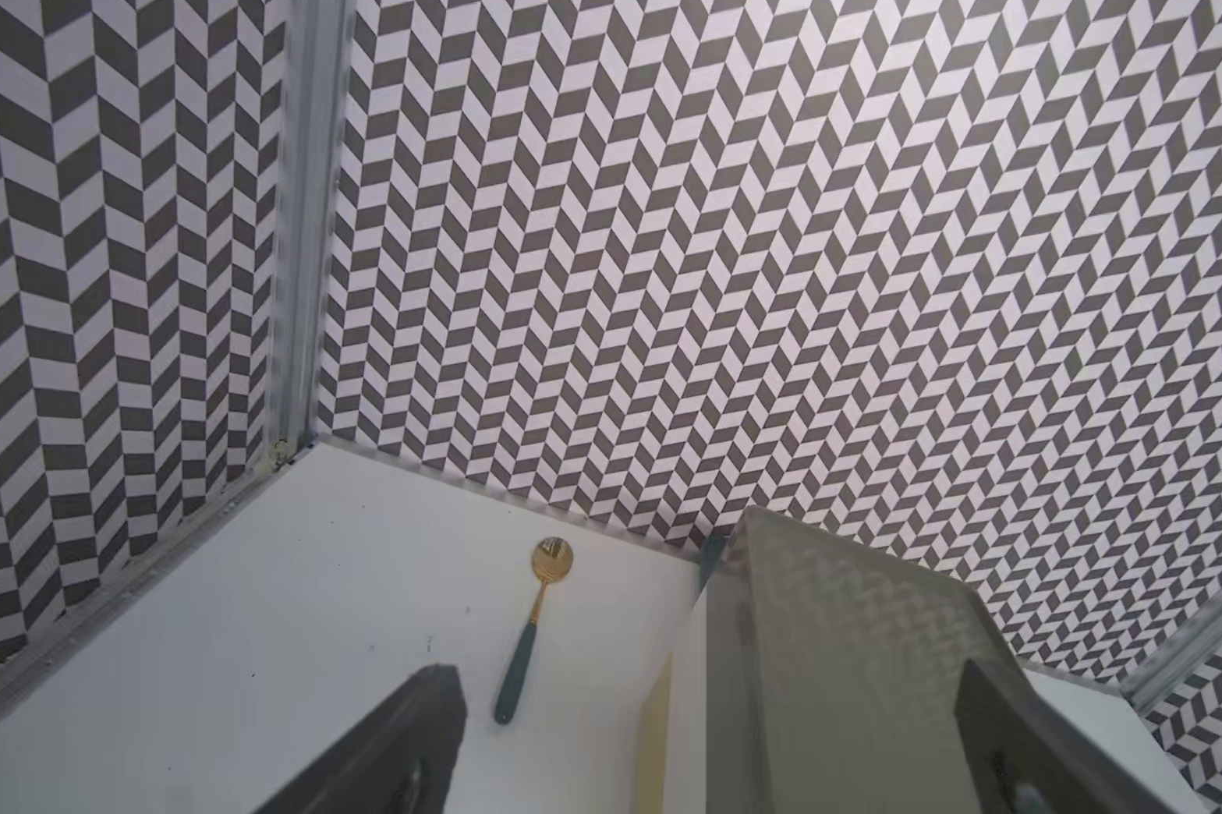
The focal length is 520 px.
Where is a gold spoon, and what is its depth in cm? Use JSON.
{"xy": [554, 552], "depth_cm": 54.9}
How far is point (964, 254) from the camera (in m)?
0.531
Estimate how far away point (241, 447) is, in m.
0.524
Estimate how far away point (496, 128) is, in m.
0.472
